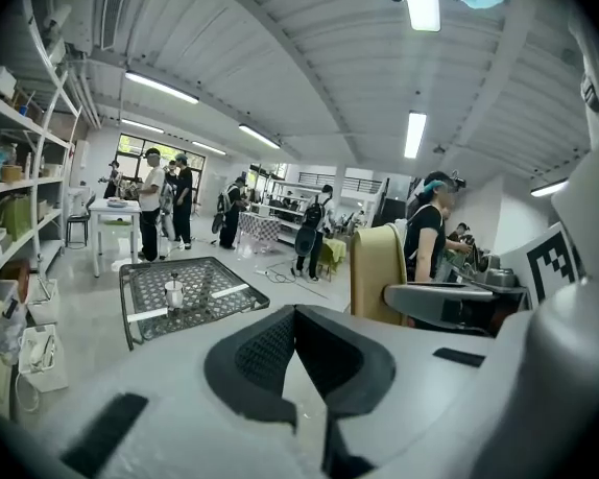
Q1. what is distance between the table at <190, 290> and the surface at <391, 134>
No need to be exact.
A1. 3.6 metres

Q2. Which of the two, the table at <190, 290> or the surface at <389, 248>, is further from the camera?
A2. the table at <190, 290>

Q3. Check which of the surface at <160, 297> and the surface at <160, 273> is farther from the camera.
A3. the surface at <160, 273>

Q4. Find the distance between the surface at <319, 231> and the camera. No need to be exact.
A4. 2.4 metres

